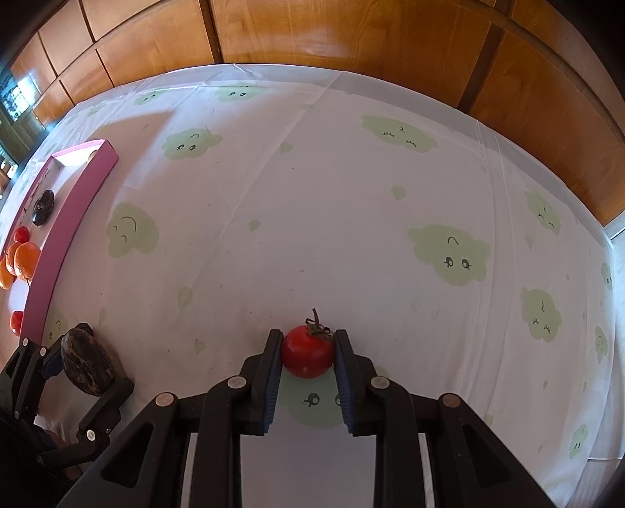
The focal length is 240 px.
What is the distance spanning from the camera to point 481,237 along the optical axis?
5.68 inches

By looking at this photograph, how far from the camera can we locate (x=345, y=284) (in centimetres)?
13.4

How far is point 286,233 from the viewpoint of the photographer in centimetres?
14.5

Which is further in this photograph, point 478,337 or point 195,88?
point 195,88

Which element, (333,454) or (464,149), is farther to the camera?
(464,149)

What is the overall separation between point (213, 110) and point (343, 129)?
139 millimetres

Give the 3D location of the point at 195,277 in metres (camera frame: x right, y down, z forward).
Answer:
(-0.069, 0.003, 0.135)

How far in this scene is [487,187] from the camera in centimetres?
16.1

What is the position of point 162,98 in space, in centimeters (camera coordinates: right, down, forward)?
(-19.8, -23.7, 21.6)

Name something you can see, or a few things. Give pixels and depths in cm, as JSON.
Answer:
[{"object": "red tomato", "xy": [308, 349], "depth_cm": 10.5}]

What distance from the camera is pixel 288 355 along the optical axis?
0.352ft

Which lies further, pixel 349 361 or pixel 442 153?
pixel 442 153

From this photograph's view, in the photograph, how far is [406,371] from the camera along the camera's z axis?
117 mm

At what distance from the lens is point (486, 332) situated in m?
0.122

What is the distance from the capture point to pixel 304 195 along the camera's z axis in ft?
0.505

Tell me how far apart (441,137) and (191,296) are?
0.824 feet

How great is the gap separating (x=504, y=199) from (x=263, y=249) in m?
0.215

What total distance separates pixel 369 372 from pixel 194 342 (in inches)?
3.78
